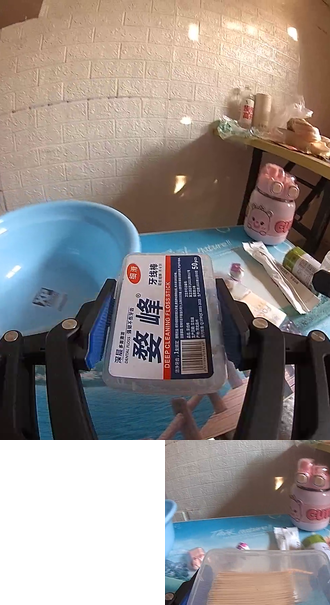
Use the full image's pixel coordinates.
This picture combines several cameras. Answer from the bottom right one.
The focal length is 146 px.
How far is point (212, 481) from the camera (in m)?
0.802
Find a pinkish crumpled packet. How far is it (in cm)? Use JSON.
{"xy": [194, 557], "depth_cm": 23.9}
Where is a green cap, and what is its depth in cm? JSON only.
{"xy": [312, 539], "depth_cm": 23.5}
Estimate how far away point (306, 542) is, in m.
0.247
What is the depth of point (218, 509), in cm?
92.3
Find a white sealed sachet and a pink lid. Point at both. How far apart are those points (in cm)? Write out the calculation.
White sealed sachet: pixel (286, 539), depth ≈ 27.2 cm
Pink lid: pixel (313, 479), depth ≈ 26.6 cm
Difference across the image ≈ 13.0 cm
Depth difference = 27.2 − 26.6 = 0.6 cm
Distance = √(difference across the image² + depth difference²) = √(13.0² + 0.6²) = 13.0 cm
